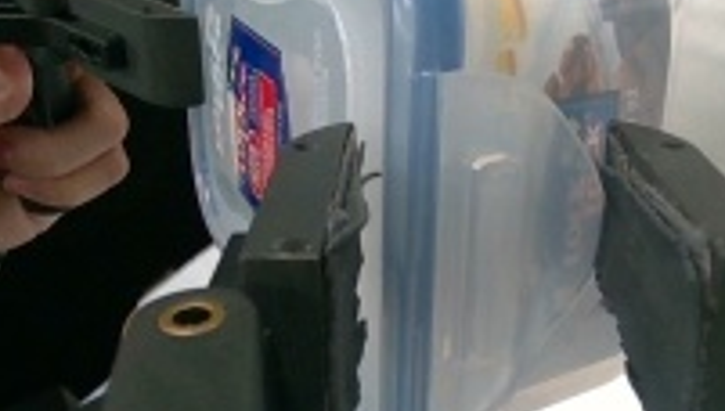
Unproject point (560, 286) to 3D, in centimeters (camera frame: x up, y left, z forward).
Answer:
(-1.2, -3.0, 11.7)

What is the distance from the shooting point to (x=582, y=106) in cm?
10.9

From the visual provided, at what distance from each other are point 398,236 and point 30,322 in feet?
4.645

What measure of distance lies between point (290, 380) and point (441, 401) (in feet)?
0.147

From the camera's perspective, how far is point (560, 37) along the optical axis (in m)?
0.103

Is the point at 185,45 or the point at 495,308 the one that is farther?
the point at 185,45

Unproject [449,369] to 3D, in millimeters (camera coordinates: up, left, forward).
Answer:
(-23, -12, 111)

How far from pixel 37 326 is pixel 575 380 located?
4.592ft

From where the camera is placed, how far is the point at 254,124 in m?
0.171

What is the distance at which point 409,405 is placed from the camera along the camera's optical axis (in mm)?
115

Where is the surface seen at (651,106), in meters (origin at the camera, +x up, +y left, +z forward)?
(0.016, -0.045, 0.119)

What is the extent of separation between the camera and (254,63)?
16.5cm

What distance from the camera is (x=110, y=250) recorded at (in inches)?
54.64

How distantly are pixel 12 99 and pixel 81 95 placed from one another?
39 millimetres

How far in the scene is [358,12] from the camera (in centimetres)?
10.5

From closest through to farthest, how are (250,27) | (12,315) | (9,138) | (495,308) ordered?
(495,308) → (250,27) → (9,138) → (12,315)

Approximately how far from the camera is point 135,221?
138.0cm

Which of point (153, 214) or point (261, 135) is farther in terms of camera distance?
point (153, 214)

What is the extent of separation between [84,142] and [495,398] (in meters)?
0.189

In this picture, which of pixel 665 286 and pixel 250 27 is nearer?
pixel 665 286

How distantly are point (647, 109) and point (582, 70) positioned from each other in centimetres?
1.9

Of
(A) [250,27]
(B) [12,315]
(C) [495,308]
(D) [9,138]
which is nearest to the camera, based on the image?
(C) [495,308]

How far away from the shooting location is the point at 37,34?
0.651 feet
